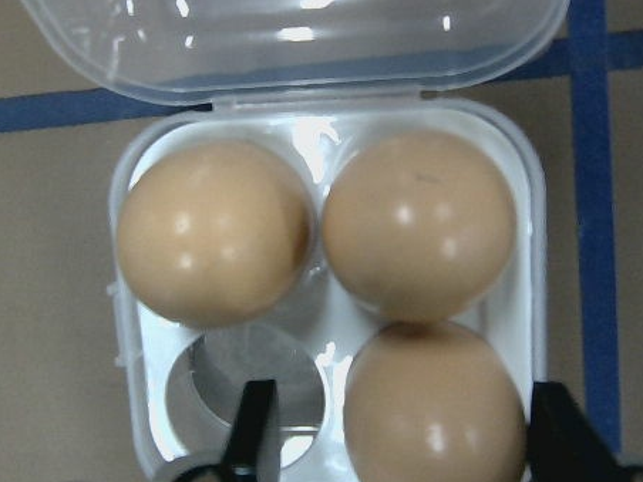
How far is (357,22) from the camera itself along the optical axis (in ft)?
0.580

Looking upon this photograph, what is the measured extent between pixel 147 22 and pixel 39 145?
49 millimetres

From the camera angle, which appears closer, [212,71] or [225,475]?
[225,475]

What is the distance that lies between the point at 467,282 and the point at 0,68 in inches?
5.78

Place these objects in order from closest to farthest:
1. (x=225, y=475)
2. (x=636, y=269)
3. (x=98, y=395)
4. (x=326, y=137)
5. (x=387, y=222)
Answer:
(x=225, y=475) < (x=387, y=222) < (x=326, y=137) < (x=636, y=269) < (x=98, y=395)

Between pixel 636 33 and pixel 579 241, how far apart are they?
0.191 feet

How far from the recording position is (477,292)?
13.8 cm

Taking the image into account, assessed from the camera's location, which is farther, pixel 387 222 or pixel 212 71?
pixel 212 71

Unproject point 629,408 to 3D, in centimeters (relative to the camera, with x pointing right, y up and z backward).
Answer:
(9.0, -4.9, -19.2)

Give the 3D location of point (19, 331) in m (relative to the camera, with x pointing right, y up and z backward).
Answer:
(-0.092, -0.028, -0.206)

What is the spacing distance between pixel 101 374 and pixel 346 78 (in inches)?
4.58

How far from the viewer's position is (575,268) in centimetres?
18.6

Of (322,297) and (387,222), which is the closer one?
(387,222)

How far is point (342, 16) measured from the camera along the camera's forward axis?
0.177 metres

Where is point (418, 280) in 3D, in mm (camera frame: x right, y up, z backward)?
(20, -8, -133)

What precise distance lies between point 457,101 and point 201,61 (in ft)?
0.236

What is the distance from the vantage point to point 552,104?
6.98 inches

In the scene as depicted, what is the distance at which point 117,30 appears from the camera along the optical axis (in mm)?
183

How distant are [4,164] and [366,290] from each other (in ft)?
0.402

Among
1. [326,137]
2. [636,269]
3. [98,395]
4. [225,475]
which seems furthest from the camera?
[98,395]

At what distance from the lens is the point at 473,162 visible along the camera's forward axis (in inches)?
5.39

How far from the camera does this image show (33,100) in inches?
7.53

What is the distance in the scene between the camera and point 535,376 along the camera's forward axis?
0.613 feet
